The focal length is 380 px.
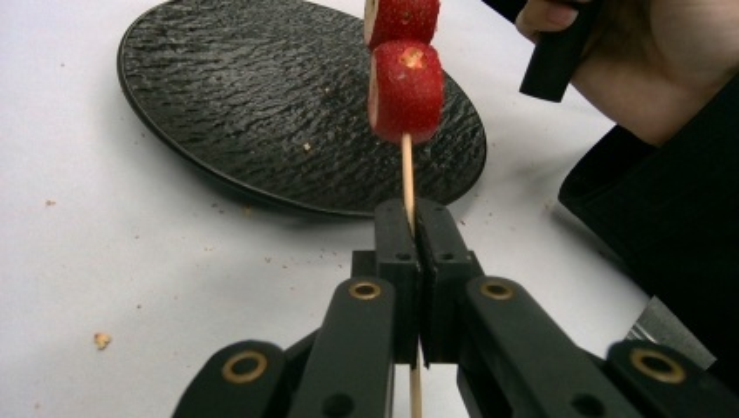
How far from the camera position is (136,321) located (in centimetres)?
12.6

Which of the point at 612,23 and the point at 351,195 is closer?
the point at 351,195

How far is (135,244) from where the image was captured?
0.469 feet

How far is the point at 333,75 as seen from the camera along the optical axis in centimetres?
25.3

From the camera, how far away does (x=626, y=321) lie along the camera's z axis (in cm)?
20.3

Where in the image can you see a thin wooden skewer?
(406,175)

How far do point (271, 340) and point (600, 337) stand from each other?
162mm

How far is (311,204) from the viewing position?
0.154m

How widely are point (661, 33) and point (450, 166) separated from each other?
112 millimetres

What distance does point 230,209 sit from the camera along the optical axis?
16.8cm

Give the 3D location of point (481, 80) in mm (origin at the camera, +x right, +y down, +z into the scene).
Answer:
(106, -121, 356)

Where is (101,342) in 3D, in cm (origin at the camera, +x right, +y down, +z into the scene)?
(-8.5, 4.2, 11.8)

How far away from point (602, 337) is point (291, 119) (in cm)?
19.8

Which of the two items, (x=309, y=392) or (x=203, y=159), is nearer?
(x=309, y=392)

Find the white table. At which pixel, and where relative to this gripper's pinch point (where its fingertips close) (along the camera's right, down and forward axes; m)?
(105, 262), offset (-0.105, 0.012, 0.021)

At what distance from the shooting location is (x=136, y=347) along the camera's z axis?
0.121 m

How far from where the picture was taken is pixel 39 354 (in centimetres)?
11.2

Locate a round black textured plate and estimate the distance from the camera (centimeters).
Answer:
(262, 112), 20.4 centimeters

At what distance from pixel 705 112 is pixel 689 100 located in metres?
0.014

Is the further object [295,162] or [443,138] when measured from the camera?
[443,138]
